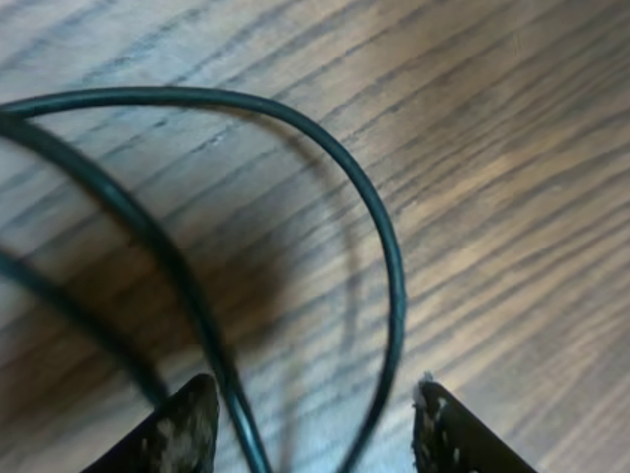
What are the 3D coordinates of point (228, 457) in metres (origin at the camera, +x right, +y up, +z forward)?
(-0.021, -0.054, 0.119)

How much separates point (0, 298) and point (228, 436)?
5.9 centimetres

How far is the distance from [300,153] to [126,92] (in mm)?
41

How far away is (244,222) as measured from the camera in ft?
0.38

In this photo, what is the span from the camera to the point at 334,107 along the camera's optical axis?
12.1 centimetres

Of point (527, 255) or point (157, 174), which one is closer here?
point (157, 174)

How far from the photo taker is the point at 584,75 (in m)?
0.14

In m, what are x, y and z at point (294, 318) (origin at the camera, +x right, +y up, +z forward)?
(-0.005, -0.020, 0.121)

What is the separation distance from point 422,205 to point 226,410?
7.2 centimetres

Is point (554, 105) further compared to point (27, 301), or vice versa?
point (554, 105)

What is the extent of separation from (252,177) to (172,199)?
1.9 centimetres

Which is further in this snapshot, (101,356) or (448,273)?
(448,273)

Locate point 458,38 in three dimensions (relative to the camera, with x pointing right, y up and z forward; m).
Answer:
(0.039, 0.054, 0.130)

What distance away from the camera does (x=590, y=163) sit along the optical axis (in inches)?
5.72

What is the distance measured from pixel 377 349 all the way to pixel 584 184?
0.266 feet

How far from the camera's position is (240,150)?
11.5cm

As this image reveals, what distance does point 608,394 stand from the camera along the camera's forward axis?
152 mm

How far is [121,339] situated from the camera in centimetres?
11.0

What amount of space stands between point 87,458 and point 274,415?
4.3 centimetres

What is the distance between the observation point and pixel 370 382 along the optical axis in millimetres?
128

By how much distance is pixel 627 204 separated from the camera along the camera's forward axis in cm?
15.0
